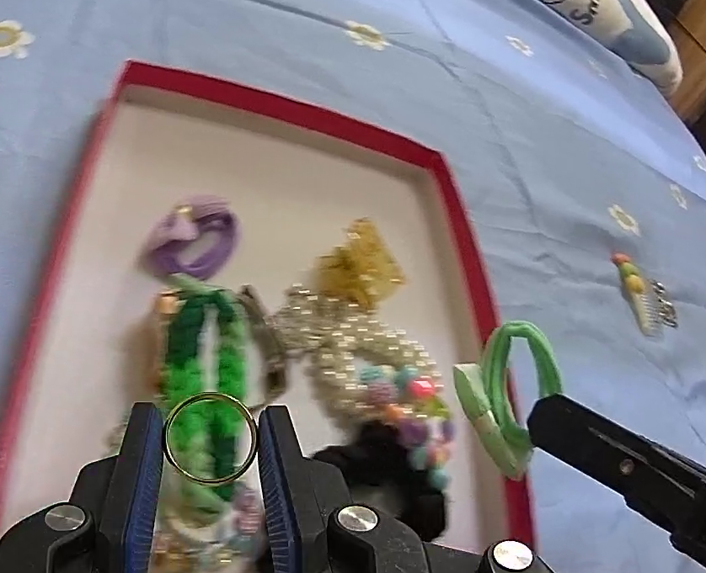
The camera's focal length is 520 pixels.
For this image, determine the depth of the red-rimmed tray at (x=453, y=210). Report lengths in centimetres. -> Approximately 32 cm
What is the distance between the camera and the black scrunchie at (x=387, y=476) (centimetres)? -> Approximately 20 cm
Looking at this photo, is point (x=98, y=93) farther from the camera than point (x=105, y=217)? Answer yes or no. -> Yes
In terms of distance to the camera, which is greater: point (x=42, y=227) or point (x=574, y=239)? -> Point (x=574, y=239)
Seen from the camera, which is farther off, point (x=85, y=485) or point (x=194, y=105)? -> Point (x=194, y=105)
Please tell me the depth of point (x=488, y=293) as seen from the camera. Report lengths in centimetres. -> Approximately 28 cm
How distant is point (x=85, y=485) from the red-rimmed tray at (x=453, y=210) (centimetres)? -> Approximately 28 cm
